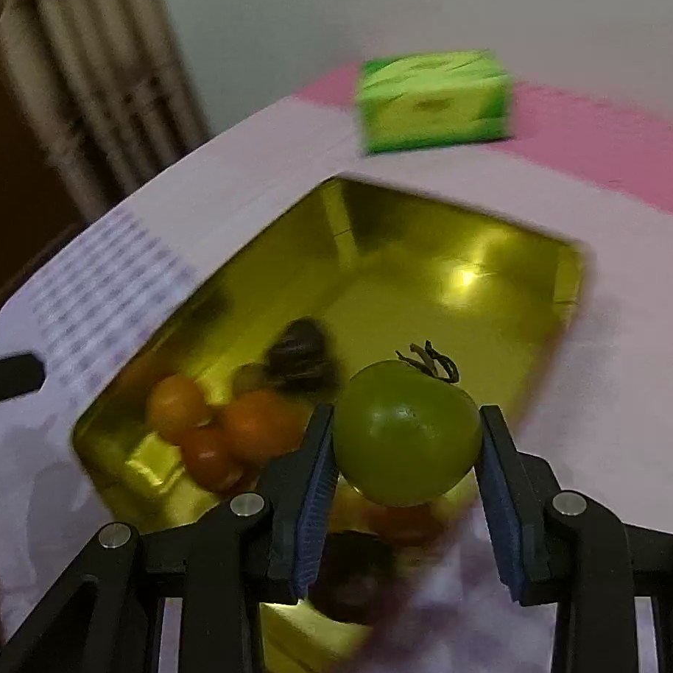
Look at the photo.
Prompt: Which of the green tissue box at x=435, y=104 or the green tomato at x=407, y=440 would leave more free room in a box after being packed?
Response: the green tomato

Prompt: Which of the green tissue box at x=435, y=104 or the green tomato at x=407, y=440 would need the larger backdrop to be photographed in full?
Response: the green tissue box

